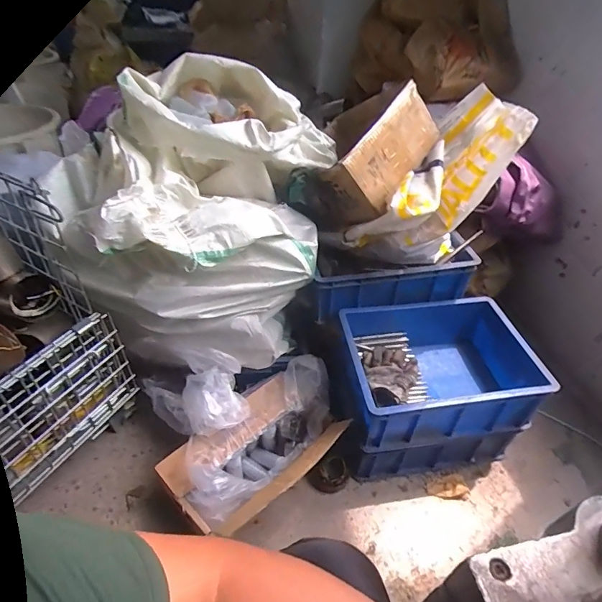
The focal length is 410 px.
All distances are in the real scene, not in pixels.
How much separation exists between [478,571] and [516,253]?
1.122 m

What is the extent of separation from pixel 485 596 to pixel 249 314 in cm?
64.2

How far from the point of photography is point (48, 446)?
0.809m

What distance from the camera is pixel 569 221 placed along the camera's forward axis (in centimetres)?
113.4

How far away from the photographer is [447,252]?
1.009m

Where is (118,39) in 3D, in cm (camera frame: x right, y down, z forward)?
(-104.3, -149.6, 235.1)

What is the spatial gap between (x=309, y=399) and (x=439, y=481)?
0.349 m

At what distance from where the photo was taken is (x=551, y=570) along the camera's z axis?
44.4 cm

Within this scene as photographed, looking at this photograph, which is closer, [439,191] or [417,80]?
[439,191]

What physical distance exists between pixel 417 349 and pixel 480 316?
6.93 inches

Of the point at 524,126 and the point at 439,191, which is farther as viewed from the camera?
the point at 439,191

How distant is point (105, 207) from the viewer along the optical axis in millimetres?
687

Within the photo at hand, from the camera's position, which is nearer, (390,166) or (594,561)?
(594,561)

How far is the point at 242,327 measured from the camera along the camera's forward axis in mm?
907

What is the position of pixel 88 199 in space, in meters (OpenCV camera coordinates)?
(-0.404, -0.193, 0.781)

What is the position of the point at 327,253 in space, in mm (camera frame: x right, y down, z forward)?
(65, -118, 1011)

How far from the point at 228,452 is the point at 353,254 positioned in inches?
21.22

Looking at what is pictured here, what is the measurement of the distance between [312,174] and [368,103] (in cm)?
30.7

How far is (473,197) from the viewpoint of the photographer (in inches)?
32.27

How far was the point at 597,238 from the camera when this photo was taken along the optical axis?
1.076m

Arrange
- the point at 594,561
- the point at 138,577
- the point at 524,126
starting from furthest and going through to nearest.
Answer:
the point at 524,126, the point at 594,561, the point at 138,577

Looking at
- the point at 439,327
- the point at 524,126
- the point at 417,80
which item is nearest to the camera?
the point at 524,126

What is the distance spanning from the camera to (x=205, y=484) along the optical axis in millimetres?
773
